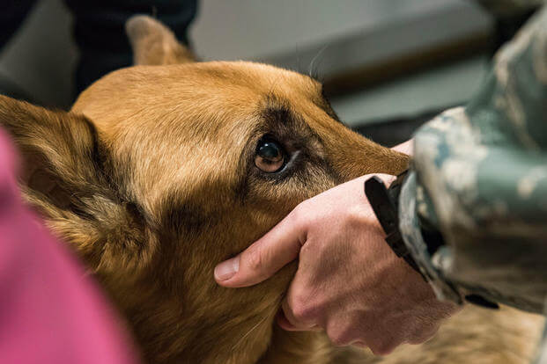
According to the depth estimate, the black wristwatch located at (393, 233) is 42 cm from the camera.
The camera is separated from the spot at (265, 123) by 48 cm.
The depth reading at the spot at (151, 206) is 48 cm.
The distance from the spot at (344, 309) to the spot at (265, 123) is 11 cm.
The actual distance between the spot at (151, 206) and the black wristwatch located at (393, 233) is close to 14 cm.
